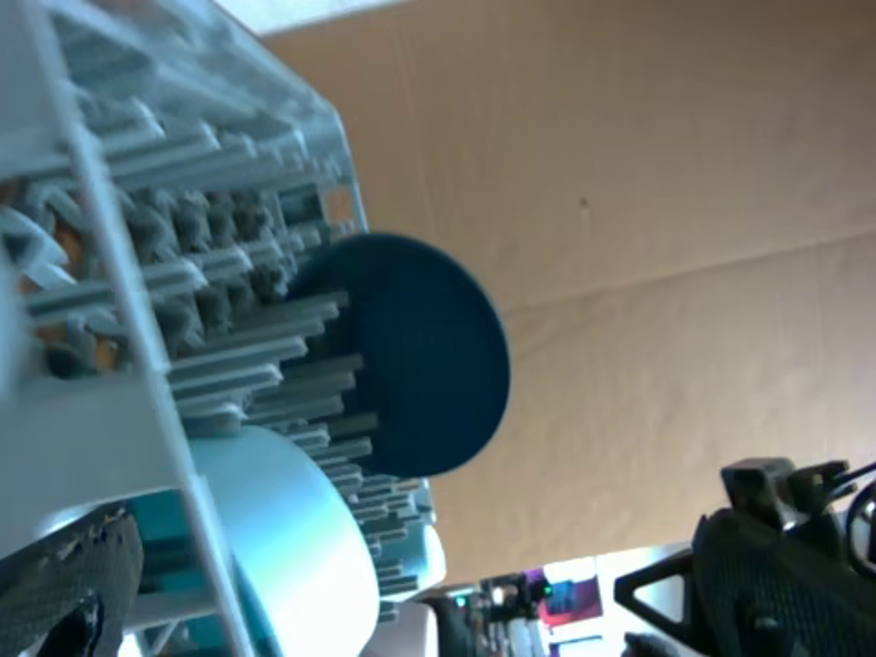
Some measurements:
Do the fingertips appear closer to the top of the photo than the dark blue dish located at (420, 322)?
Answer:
no
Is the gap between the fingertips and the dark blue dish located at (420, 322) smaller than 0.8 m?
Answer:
yes
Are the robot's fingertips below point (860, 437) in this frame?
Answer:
yes
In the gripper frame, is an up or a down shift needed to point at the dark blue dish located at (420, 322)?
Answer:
down
